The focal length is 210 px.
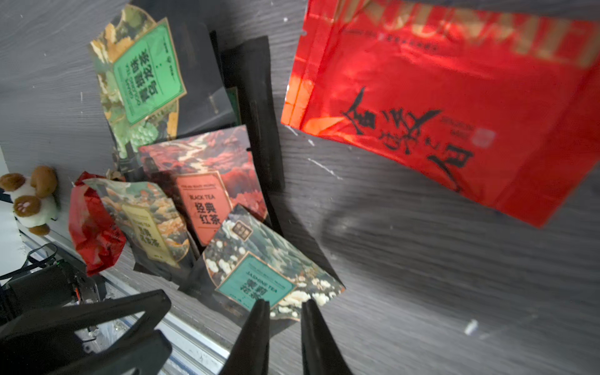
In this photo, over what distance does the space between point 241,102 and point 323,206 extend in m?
0.074

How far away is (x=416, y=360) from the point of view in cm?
11.3

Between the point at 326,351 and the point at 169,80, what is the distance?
5.18 inches

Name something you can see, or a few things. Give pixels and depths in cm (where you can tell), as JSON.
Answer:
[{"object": "jasmine tea bag", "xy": [260, 275], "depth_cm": 12.7}, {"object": "small white toy", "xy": [30, 197]}]

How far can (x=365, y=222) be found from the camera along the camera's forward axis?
0.359 feet

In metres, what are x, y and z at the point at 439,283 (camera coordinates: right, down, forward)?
(0.070, 0.042, 0.099)

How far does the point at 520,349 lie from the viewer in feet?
0.294

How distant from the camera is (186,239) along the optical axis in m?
0.135

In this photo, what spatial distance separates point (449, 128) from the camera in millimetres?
74

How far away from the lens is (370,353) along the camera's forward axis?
12.6cm

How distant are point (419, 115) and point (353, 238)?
64mm

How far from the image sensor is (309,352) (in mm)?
73

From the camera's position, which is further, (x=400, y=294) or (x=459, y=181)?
(x=400, y=294)

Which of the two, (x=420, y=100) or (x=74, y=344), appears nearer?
(x=420, y=100)

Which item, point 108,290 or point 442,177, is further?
point 108,290

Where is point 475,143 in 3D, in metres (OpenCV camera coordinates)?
(0.063, -0.014, 0.072)

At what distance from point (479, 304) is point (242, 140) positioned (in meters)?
0.129

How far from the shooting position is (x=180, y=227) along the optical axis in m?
0.132
